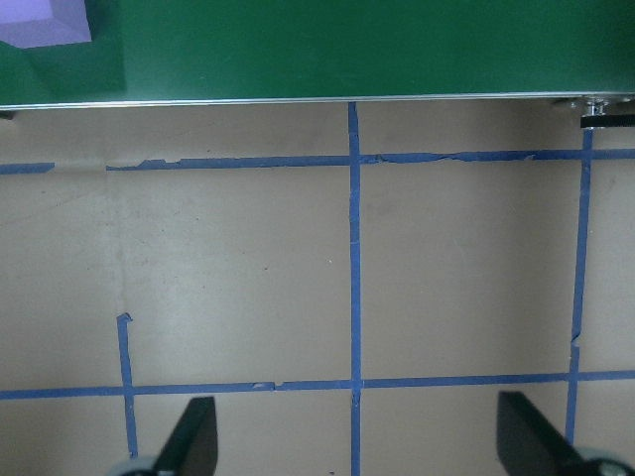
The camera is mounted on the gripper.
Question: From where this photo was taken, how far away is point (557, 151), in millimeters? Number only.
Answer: 469

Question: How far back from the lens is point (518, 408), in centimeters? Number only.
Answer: 13.3

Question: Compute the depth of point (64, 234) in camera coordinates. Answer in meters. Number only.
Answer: 0.470

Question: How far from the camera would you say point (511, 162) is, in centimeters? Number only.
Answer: 47.0

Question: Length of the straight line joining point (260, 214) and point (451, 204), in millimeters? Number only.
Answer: 198

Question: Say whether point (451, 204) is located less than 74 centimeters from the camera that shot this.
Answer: yep

